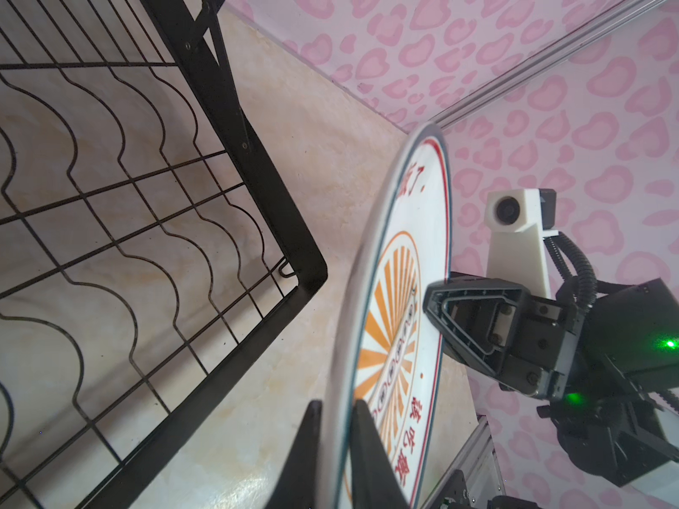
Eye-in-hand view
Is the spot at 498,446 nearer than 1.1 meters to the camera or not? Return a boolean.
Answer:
True
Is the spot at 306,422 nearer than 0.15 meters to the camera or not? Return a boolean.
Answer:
True
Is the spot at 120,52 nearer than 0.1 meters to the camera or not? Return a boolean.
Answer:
False
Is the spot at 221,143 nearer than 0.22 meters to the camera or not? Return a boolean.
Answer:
False
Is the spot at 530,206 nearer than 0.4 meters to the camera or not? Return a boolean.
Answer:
True
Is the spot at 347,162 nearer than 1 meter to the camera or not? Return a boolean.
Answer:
True
